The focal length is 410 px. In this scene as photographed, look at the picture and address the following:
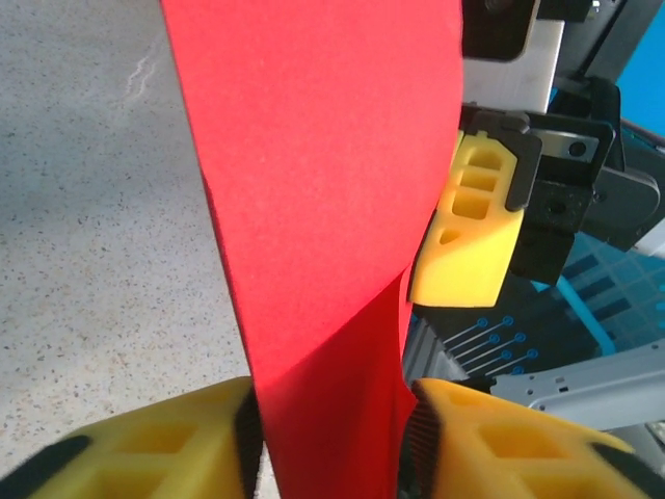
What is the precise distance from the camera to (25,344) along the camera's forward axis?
0.903 feet

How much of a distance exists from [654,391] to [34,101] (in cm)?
62.3

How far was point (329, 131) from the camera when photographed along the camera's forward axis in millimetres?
77

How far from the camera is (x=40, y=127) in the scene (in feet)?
1.243

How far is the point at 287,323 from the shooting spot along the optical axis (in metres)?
0.074

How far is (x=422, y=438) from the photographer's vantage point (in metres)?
0.082

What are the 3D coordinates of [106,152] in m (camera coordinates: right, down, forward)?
(-0.238, -0.102, 0.423)

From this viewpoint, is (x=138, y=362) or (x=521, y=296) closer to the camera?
(x=138, y=362)

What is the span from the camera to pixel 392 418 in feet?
0.329

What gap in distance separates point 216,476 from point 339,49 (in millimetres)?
76

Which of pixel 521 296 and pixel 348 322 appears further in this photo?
pixel 521 296

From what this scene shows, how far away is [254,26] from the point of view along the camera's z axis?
0.062 metres

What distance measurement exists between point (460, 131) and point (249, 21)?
10.2 cm

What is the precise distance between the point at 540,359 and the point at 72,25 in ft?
2.747

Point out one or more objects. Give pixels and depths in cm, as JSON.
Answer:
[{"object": "loose red layers", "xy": [312, 157], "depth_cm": 7.4}]

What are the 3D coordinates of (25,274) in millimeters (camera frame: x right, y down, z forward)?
(-230, 19, 299)

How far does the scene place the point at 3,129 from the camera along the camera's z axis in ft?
1.149

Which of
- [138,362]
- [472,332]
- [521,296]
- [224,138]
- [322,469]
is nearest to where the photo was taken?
[224,138]
